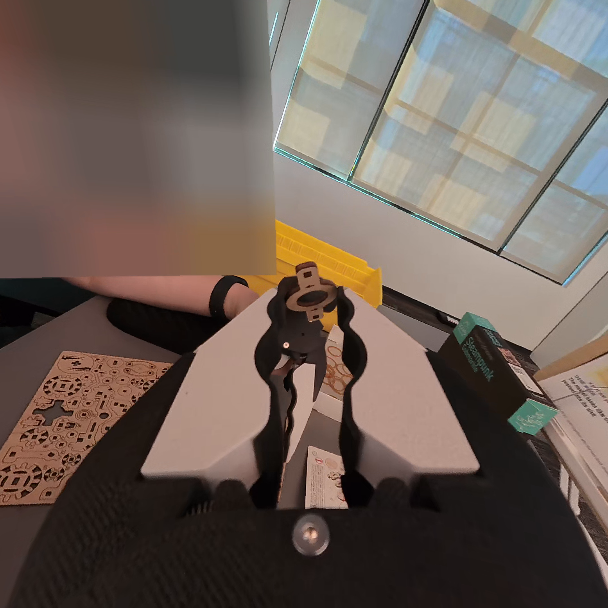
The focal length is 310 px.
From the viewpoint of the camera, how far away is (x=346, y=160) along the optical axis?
275.4cm

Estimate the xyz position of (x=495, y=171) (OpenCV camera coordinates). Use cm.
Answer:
(161.7, -110.9, 263.5)

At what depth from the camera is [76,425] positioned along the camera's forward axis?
0.296 meters

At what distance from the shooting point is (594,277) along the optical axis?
279.6 cm

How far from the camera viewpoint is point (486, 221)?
2798 millimetres

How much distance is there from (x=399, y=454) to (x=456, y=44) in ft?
10.449

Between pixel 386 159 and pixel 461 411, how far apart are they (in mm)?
2997

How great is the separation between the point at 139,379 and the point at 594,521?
0.852 meters

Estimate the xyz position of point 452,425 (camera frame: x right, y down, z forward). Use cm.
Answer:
(3.4, 2.8, 7.0)

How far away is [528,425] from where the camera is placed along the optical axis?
31.4 centimetres

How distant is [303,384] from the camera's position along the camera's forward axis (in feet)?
1.096

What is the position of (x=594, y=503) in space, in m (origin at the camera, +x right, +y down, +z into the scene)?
(0.257, 0.177, 0.261)

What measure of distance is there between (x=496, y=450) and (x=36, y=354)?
431 mm

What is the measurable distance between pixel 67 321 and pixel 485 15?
10.450 ft

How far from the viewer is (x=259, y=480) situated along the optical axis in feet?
1.011

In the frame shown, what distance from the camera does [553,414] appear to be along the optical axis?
30.7cm

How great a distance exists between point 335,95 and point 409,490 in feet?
9.977

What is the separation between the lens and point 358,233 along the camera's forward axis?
9.544ft
